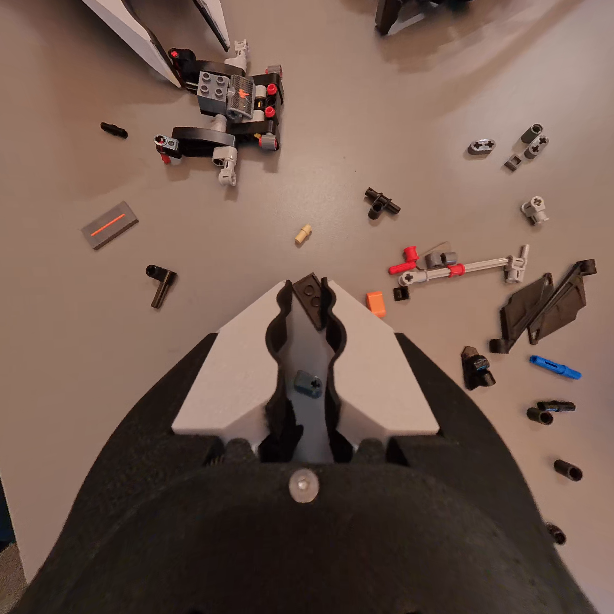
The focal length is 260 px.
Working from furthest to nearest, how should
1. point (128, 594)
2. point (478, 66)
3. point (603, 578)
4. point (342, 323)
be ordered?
1. point (478, 66)
2. point (603, 578)
3. point (342, 323)
4. point (128, 594)

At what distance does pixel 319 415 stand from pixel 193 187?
6.40 inches

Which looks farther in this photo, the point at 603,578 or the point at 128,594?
the point at 603,578

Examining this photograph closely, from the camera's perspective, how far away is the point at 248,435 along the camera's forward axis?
0.07 meters

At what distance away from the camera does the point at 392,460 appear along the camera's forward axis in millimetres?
62

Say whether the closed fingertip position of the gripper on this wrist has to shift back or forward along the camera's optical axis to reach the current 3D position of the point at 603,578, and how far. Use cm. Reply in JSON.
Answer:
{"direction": "back", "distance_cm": 2.3}

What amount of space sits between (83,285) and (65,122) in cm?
11.7

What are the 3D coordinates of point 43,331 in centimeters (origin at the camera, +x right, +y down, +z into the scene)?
(-15.9, 1.5, 15.5)

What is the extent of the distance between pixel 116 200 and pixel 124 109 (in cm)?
6.8

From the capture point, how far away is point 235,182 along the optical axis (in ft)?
0.54

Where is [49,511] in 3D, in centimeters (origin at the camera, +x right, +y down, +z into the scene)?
(-14.0, 11.1, 14.0)

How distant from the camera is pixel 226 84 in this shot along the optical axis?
0.15m

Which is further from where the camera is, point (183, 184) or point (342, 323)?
point (183, 184)

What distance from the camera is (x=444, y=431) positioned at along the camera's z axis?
0.207 feet

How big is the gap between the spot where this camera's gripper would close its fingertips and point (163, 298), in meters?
0.09

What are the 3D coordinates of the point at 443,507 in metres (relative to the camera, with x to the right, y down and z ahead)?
(0.025, 0.036, 0.047)

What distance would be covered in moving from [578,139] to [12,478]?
15.57 inches

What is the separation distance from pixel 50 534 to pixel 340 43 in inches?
13.80

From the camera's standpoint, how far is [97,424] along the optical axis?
147 millimetres

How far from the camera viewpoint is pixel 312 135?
0.564ft

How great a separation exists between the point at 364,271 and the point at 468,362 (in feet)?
0.25

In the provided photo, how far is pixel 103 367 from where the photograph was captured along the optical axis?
0.497ft

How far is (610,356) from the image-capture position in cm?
14.6

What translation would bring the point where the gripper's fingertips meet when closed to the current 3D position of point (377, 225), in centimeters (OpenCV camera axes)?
(4.3, -3.6, 0.9)

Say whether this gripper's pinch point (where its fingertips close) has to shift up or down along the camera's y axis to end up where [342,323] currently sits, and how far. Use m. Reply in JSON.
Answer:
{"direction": "down", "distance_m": 0.021}

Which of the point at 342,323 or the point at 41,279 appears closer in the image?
the point at 342,323

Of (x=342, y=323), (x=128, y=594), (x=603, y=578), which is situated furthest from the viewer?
(x=603, y=578)
